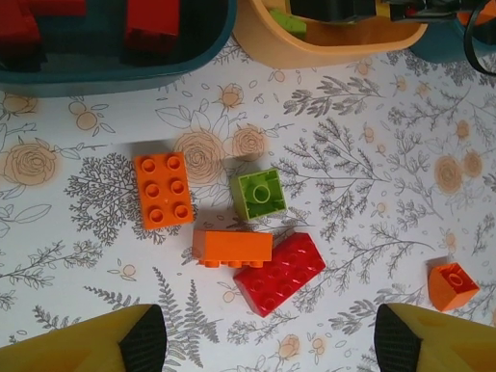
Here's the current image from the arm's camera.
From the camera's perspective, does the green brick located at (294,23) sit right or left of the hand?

right

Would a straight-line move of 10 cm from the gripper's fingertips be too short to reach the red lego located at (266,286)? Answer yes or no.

yes

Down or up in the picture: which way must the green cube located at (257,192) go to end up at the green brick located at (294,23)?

up

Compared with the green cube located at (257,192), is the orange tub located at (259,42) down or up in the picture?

up

